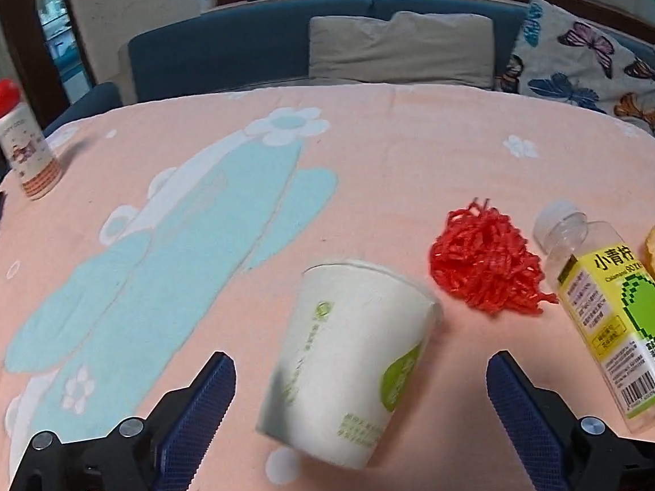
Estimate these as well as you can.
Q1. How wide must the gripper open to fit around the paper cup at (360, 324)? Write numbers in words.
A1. six centimetres

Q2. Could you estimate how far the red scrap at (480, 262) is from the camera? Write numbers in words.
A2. eighteen centimetres

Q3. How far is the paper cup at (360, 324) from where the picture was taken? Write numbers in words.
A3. fourteen centimetres

